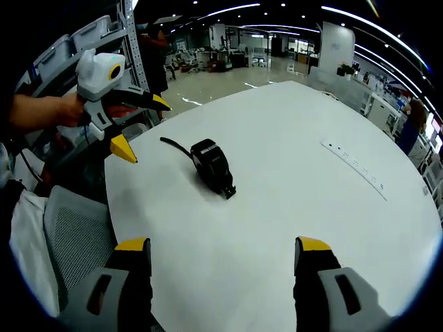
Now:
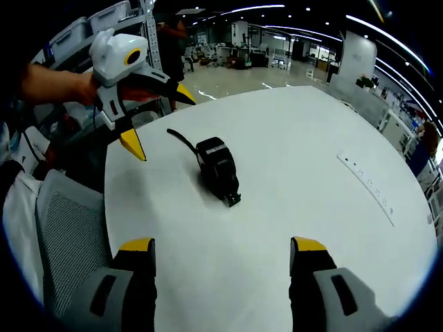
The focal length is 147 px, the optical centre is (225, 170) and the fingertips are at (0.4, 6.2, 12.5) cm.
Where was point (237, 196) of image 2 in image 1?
[232, 188]
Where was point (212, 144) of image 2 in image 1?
[205, 145]
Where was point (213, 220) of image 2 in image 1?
[212, 213]
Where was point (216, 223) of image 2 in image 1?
[215, 217]
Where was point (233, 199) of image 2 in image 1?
[229, 192]
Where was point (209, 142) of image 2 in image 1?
[202, 144]
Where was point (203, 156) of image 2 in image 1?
[198, 157]
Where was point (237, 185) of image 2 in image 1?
[231, 178]
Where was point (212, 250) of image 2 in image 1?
[211, 244]
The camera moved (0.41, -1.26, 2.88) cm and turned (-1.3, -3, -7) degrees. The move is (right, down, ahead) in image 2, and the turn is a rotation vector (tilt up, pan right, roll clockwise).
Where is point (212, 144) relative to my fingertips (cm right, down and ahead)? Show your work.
Match in image 1: (205, 145)
Lens distortion: small
Without the rotation = (205, 145) rotated by (1.3, 3, 7) degrees = (216, 140)
Disparity in x = 216 - 212 = 4 px, too small to triangulate
Estimated depth ≈ 22.5 cm
Right of the camera ≈ -1.9 cm
Down from the camera ≈ -4.2 cm
Offset = (right, down, depth) - fingertips = (-1.9, -4.2, 22.5) - (0.4, 6.2, 12.5) = (-2.3, -10.4, 10.0) cm
Between the fingers? no
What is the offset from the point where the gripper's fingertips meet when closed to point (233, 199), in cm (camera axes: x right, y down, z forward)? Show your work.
Match in image 1: (229, 192)
Lens distortion: small
Without the rotation = (229, 192) rotated by (1.3, 3, 7) degrees = (234, 189)
Disparity in y = 189 - 199 = -10 px
Pixels from centre = 189 - 170 = 19 px
Depth = (focal length * move down - pixels from centre * move ahead) / disparity = (147 * (-1.26) - 19 * 2.88) / (-10) = (-185.22 - 54.72) / (-10) = -239.94 / (-10) = 24.0 cm
Right of the camera = (x - centre x) * depth / focal length = (233 - 225) * 24.0 / 147 = 1.3 cm
Down from the camera = (y - centre y) * depth / focal length = (199 - 170) * 24.0 / 147 = 4.7 cm
Offset = (right, down, depth) - fingertips = (1.3, 4.7, 24.0) - (0.4, 6.2, 12.5) = (0.9, -1.5, 11.5) cm
Between the fingers? no
